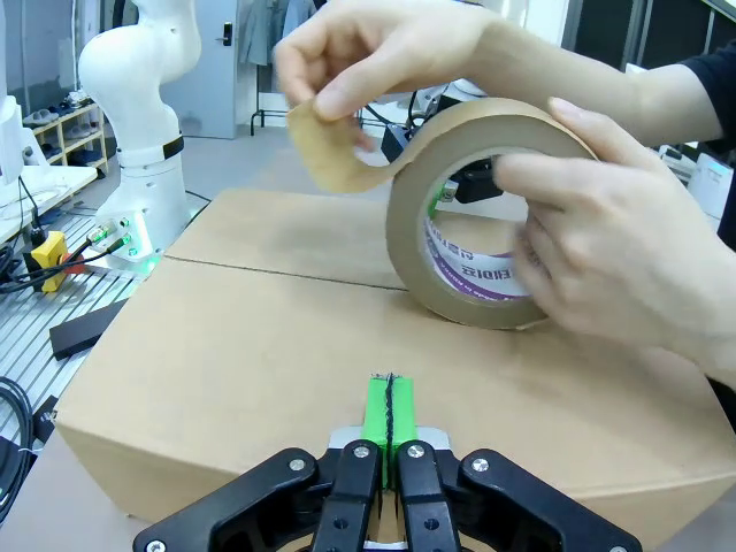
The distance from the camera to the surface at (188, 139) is 356.4 cm.
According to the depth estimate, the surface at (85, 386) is 15.2 cm from the camera.
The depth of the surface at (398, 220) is 19.3 cm.
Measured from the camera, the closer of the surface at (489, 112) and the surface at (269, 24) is the surface at (489, 112).
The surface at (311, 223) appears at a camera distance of 29.5 cm.
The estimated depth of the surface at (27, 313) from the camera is 51.3 cm.
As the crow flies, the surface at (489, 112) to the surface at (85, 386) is 21.7 cm.
